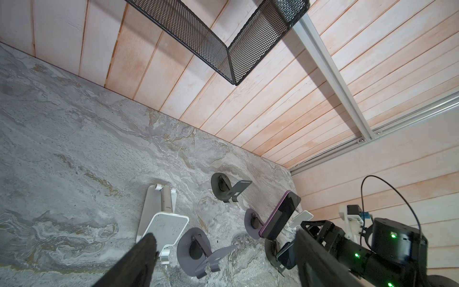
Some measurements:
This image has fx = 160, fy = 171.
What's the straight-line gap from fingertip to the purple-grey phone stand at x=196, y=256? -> 31.6 cm
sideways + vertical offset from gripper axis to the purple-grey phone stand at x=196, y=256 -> 5.8 cm to the left, 26.8 cm down
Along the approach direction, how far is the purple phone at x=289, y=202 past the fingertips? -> 27.9 cm
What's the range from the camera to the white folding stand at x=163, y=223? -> 27.7 cm
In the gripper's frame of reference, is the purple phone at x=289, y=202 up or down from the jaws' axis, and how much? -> 24.5 cm down
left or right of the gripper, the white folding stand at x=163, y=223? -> left
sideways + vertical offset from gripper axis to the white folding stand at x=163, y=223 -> 10.3 cm to the left, 14.4 cm down
